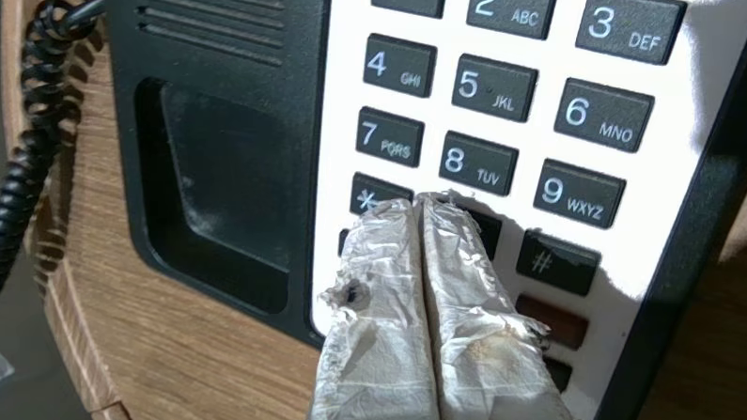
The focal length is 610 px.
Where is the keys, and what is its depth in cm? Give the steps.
Position in the image: (494, 90)
Endpoints: (455, 79), (532, 97)
Size in pixels = sqrt((532 - 455)^2 + (97 - 79)^2) = 79 px
Actual size ≈ 1.4 cm
Distance = focal length * actual size / size in pixels = 610 * 1.4 / 79 = 10.8 cm
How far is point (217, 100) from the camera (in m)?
0.151
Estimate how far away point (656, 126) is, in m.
0.097
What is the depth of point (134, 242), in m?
0.186
